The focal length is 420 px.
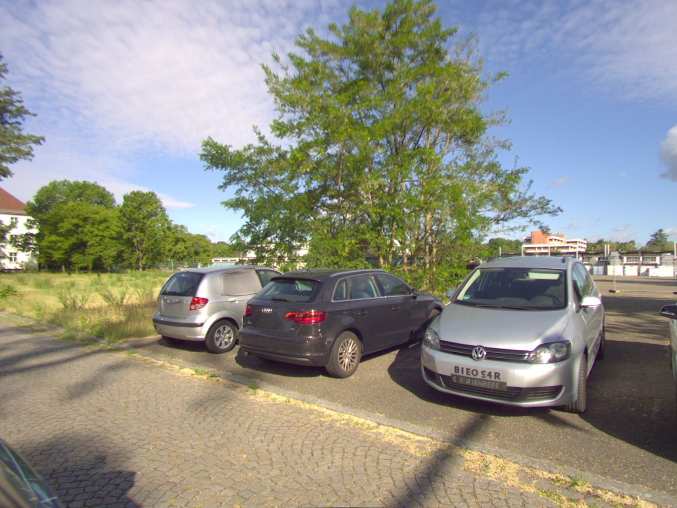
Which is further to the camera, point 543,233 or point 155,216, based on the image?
point 155,216

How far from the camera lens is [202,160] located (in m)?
11.1

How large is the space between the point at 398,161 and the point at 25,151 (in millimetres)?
63531

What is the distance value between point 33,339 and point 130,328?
74.0 inches

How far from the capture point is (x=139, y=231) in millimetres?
57434

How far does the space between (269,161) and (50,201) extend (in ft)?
273

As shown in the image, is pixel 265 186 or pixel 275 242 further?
pixel 275 242

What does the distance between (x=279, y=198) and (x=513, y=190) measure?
6674 mm

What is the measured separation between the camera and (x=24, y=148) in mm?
54082

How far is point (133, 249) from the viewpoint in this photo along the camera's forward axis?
5830cm

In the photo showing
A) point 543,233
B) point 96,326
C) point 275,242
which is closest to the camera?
point 96,326

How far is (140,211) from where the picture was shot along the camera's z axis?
59279 mm

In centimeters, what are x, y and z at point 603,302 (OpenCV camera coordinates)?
(304, 55, 478)

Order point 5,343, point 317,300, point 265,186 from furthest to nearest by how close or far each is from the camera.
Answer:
1. point 265,186
2. point 5,343
3. point 317,300

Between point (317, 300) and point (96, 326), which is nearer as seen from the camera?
point (317, 300)

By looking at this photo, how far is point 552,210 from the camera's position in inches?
549

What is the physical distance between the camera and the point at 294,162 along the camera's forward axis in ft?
38.3

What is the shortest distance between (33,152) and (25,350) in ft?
195

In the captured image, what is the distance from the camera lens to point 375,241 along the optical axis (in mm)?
14519

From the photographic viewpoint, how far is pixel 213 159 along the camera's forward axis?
11.4 meters

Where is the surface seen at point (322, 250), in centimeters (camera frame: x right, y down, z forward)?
(-40, -9, 1076)

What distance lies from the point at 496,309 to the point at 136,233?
5864 centimetres

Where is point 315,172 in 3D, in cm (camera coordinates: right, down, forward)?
(-66, -226, 1209)
